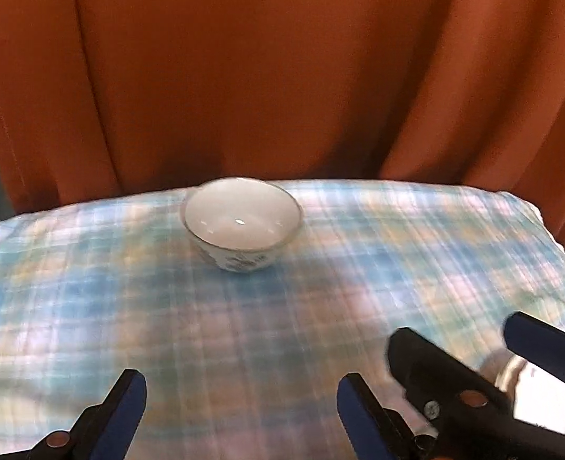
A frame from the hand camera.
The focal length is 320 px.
Is it the case that point (502, 162) lies farther from the camera than point (124, 113)?
(a) Yes
(b) No
Answer:
(a) Yes
Camera-to-point (404, 49) range?
(a) 11 cm
(b) 39 cm
(c) 21 cm
(d) 6 cm
Answer:
(b) 39 cm
For the log: distance between point (502, 162) and point (484, 124)?
(a) 17 cm
(b) 11 cm
Answer:
(b) 11 cm
Could you check which is nearer to the camera, point (215, 356) or point (387, 172)?
(a) point (387, 172)
(b) point (215, 356)
Answer:
(b) point (215, 356)
